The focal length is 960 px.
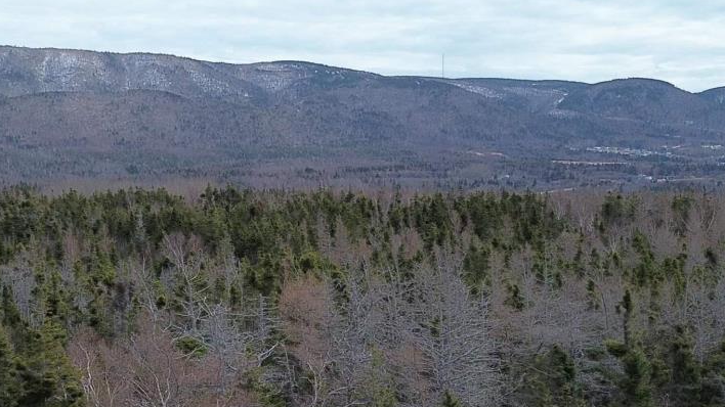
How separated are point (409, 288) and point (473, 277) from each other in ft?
12.2

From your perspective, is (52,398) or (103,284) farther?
(103,284)

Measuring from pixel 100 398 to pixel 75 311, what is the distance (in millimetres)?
12932

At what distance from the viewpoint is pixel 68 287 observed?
51.4 metres

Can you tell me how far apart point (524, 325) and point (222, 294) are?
1493 centimetres

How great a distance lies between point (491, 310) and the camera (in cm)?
4811

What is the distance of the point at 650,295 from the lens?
162 feet

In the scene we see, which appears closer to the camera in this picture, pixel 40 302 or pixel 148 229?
pixel 40 302

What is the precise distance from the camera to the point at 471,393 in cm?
3561

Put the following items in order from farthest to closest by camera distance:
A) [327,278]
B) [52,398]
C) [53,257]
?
[53,257] → [327,278] → [52,398]

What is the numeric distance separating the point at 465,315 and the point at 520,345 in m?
5.65

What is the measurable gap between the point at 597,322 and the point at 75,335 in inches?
982

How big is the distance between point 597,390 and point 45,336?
22823 mm

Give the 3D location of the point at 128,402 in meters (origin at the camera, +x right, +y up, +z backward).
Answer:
(-7.35, -6.26, -29.33)

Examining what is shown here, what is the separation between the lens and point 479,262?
5644cm

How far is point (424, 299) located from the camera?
2008 inches

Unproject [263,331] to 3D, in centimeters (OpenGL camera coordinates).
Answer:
(-415, -540, -3994)

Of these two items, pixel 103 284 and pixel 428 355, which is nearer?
pixel 428 355

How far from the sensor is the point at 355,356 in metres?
37.2

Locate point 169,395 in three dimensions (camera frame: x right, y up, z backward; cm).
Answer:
(-445, -443, -2165)

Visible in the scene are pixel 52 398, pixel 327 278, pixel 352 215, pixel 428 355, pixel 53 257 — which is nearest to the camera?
pixel 52 398

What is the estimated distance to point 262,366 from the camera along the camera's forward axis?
3939cm

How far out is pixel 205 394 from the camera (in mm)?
29889
